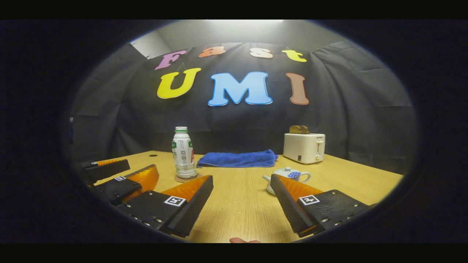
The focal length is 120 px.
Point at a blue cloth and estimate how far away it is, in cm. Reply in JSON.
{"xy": [260, 159], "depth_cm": 49.6}
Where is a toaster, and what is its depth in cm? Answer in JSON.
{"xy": [304, 145], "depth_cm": 42.8}
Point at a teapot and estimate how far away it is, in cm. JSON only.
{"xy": [288, 172], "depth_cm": 22.4}
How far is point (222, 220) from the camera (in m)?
0.144
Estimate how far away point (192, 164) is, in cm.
33.3
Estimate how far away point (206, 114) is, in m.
0.670
